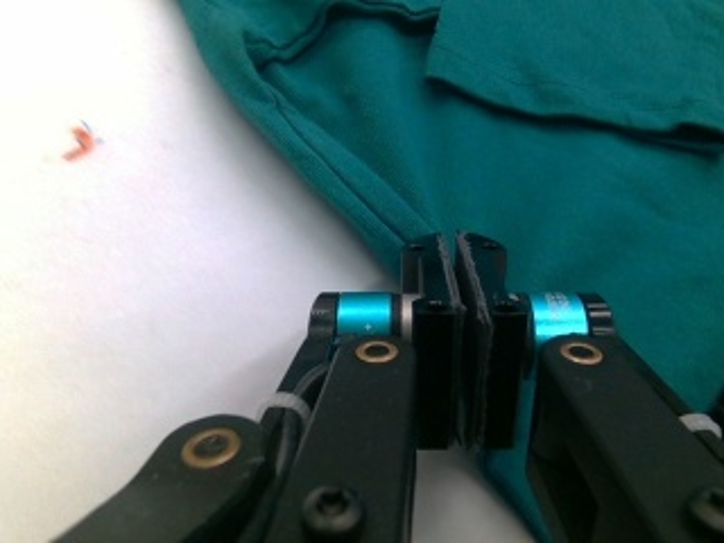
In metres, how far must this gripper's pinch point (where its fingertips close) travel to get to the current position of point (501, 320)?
0.035

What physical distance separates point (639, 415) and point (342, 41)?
0.133 m

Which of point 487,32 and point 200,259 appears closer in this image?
point 200,259

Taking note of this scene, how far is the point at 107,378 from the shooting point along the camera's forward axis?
106mm

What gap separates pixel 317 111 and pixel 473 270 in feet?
0.222

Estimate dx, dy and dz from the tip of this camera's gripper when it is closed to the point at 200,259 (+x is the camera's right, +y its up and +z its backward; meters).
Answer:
(-0.058, 0.010, -0.010)

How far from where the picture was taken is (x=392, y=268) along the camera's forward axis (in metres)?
0.109

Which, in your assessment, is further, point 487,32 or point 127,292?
point 487,32

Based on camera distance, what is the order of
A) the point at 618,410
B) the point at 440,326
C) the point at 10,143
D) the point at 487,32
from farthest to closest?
the point at 487,32 → the point at 10,143 → the point at 440,326 → the point at 618,410

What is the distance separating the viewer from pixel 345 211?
11.1 cm

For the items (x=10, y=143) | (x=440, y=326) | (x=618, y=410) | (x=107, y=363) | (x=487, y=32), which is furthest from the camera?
(x=487, y=32)

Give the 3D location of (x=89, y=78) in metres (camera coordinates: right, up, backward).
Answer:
(-0.079, 0.056, -0.149)

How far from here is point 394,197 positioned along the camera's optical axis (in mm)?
111

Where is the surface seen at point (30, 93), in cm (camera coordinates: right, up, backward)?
(-9.1, 4.9, -14.4)

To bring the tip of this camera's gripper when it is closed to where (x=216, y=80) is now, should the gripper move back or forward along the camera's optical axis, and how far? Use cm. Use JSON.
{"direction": "forward", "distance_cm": 3.9}

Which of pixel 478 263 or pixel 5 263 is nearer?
pixel 478 263

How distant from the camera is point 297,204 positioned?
129 millimetres

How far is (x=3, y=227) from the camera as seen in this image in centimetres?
12.2

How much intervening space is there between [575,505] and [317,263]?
78 millimetres

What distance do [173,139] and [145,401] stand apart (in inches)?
2.88

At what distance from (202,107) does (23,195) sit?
5.1 cm

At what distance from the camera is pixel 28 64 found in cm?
15.0

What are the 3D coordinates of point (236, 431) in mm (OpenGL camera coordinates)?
(-15, -20, -63)

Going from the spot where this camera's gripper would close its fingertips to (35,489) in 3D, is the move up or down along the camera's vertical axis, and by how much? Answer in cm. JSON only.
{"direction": "down", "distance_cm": 3.3}

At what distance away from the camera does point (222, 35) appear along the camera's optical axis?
140mm

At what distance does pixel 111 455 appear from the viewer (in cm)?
9.9

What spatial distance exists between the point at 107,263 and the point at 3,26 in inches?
3.71
